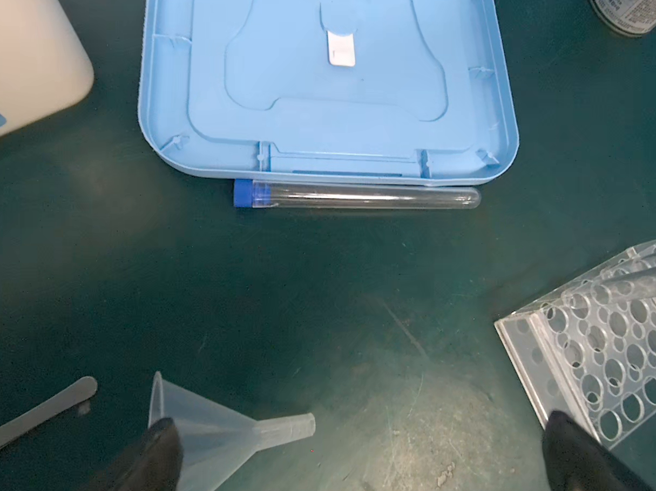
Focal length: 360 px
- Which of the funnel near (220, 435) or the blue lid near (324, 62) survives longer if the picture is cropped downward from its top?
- The funnel.
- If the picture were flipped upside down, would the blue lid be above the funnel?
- No.
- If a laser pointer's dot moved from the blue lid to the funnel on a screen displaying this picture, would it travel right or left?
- Left.
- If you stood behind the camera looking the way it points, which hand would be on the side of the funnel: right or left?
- Left.
